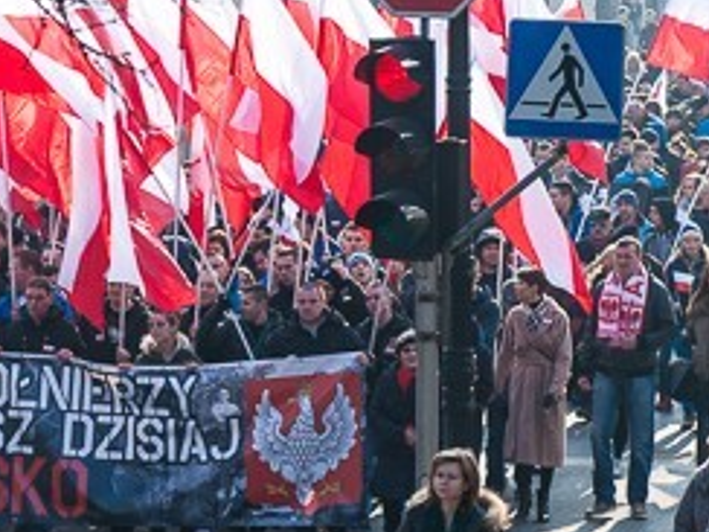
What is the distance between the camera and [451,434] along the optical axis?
615 inches

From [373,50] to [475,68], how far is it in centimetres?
730

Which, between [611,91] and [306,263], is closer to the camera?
[611,91]

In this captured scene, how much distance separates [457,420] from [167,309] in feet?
15.5

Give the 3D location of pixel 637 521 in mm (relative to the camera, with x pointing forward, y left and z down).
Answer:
(19992, -1552, 1401)

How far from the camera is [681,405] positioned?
2417 centimetres

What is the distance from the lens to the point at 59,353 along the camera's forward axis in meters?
18.8

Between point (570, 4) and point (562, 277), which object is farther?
point (570, 4)

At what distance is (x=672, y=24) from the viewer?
106 feet

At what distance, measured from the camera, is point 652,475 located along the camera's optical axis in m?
21.6

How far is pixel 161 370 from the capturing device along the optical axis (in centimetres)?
1854

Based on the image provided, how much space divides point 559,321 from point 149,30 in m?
4.15

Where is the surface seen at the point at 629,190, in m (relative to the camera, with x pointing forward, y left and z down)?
(26.90, -2.03, -0.56)

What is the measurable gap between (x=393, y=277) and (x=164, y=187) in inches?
62.0

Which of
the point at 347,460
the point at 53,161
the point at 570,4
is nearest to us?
the point at 347,460

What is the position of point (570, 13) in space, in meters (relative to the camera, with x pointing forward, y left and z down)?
(28.74, -1.71, -2.00)

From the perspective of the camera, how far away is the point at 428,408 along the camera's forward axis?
46.5 ft

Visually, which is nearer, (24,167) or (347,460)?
(347,460)

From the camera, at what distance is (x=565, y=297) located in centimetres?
2222

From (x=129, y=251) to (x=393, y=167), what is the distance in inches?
200

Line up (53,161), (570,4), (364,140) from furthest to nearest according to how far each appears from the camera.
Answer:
1. (570,4)
2. (53,161)
3. (364,140)

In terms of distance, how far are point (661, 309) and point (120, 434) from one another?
3.38 m

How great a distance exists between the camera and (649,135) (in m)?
32.7
